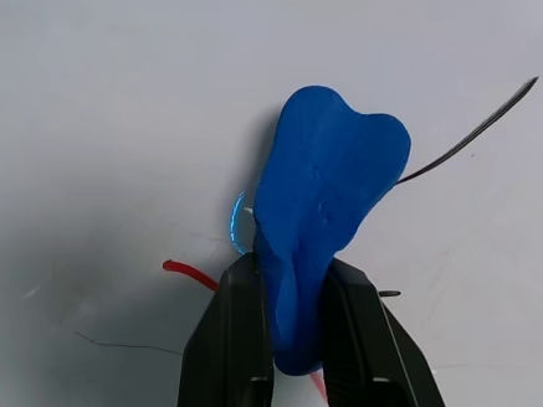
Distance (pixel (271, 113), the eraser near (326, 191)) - 40 millimetres
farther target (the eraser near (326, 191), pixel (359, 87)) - Pixel (359, 87)
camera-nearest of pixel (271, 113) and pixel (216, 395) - Pixel (216, 395)
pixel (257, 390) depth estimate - 80 millimetres
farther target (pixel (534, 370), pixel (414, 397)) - Pixel (534, 370)
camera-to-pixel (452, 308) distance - 152 millimetres
